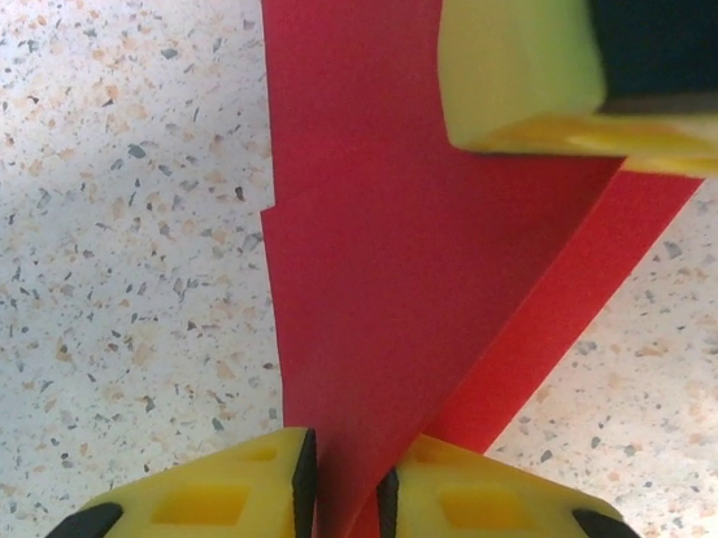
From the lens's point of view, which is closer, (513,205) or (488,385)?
(513,205)

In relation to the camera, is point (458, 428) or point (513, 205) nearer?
point (513, 205)

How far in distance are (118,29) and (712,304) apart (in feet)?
0.50

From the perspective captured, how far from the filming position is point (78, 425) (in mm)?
115

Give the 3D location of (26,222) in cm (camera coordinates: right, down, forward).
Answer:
(-8.4, -1.2, 12.3)

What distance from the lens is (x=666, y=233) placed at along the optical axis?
10.6 cm

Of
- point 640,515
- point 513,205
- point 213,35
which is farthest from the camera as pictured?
point 213,35

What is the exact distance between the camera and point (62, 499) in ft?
0.37

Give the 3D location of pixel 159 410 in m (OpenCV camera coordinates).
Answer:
(-0.046, 0.032, 0.114)

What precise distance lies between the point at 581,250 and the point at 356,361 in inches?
1.95

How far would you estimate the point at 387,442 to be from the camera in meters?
0.08

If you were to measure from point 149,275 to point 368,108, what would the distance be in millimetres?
65

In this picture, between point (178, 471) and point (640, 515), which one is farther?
point (640, 515)

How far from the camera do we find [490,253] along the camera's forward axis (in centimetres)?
7.1

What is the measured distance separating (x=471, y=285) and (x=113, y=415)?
0.09 m

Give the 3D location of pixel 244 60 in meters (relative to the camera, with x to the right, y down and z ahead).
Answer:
(-0.028, -0.051, 0.122)

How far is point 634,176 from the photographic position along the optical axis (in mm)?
100

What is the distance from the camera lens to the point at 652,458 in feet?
0.33

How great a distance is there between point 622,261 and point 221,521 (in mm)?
88

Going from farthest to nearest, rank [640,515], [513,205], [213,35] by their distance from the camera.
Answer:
[213,35]
[640,515]
[513,205]

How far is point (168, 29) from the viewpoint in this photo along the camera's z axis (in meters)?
0.13

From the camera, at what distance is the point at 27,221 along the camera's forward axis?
12.3 cm

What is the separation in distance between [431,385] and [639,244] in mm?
58
